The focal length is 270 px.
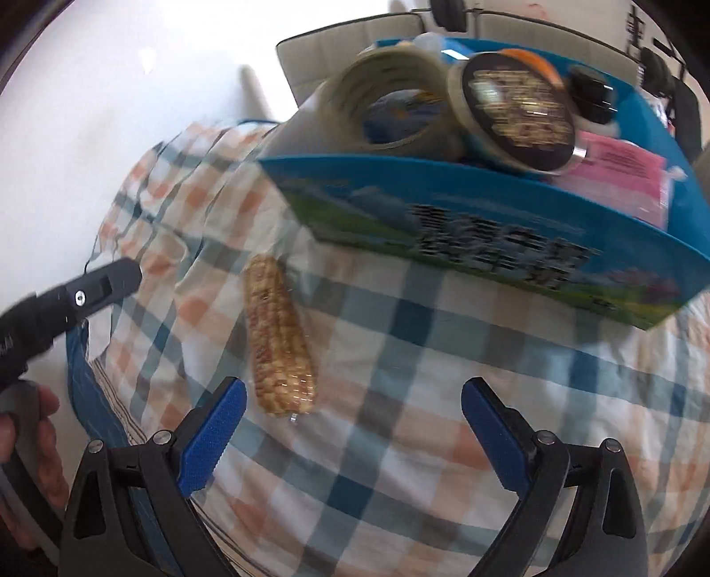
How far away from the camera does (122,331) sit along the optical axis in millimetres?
259

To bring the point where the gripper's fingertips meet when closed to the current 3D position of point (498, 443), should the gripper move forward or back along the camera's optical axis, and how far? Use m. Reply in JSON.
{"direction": "back", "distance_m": 0.059}

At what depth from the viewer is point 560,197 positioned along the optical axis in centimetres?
7.9

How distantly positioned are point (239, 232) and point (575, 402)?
32.6 cm

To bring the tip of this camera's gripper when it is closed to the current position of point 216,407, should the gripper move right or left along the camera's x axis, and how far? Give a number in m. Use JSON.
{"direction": "left", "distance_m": 0.048}

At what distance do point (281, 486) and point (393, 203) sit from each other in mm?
213

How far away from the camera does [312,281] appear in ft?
0.683

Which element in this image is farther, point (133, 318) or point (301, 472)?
point (133, 318)

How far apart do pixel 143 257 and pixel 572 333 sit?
460 millimetres

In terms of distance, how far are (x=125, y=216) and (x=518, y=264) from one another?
0.573 metres

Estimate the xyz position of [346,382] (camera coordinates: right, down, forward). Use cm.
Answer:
(-0.4, 5.3, 17.3)

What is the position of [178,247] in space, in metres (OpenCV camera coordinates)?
(-0.214, -0.067, 0.282)

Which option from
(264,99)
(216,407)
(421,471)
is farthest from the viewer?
(264,99)

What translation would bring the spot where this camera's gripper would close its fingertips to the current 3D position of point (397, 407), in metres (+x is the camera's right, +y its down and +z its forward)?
(0.029, 0.034, 0.041)

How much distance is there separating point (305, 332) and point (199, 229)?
206 millimetres

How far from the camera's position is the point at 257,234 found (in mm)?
245

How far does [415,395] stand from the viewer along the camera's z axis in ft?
0.556

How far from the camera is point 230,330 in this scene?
0.215m

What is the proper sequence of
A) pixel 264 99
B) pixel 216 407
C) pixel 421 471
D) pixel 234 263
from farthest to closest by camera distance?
pixel 264 99 → pixel 234 263 → pixel 421 471 → pixel 216 407

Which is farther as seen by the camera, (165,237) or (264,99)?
(264,99)

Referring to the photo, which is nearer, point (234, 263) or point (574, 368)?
point (574, 368)

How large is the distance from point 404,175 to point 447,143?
29mm

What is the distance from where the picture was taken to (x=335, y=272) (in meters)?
0.205

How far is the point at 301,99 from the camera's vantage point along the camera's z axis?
1.776 ft

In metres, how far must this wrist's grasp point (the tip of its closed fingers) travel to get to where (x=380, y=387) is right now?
0.047

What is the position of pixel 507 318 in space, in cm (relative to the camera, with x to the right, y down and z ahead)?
(10.1, 1.1, 15.6)

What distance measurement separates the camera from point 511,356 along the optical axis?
14.8 centimetres
